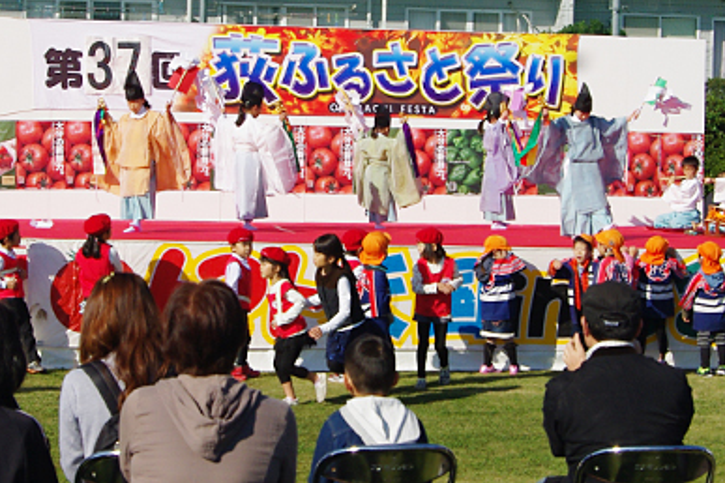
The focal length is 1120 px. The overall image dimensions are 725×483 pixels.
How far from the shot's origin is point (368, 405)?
4.18 m

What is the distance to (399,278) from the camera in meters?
10.1

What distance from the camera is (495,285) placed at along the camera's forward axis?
32.1ft

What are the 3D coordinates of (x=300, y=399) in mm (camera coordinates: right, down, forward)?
(-481, 1229, 8759)

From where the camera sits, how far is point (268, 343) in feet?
32.9

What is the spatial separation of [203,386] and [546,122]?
12.1m

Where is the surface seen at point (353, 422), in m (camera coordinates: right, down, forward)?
(-0.03, 0.66, 4.13)

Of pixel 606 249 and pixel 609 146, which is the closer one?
pixel 606 249

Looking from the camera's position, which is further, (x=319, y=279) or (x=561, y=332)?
(x=561, y=332)

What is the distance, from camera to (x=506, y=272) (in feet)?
32.2

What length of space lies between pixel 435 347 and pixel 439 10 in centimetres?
1264

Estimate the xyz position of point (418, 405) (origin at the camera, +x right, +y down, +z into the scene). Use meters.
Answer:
(0.43, 1.25, 8.64)

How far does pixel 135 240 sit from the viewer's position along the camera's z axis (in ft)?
32.9

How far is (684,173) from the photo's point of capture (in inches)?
578

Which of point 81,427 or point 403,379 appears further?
point 403,379

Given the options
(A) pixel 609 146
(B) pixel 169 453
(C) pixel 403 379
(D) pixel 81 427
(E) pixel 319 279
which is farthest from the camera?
(A) pixel 609 146

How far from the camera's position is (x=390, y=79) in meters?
15.0

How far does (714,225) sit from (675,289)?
10.4 feet

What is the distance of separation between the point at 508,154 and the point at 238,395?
11005 mm

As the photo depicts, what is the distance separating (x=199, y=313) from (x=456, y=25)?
1863cm

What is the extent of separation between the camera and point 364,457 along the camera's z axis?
377cm

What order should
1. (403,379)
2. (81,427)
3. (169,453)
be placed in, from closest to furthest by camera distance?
(169,453) < (81,427) < (403,379)

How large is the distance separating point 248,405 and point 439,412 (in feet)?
17.5
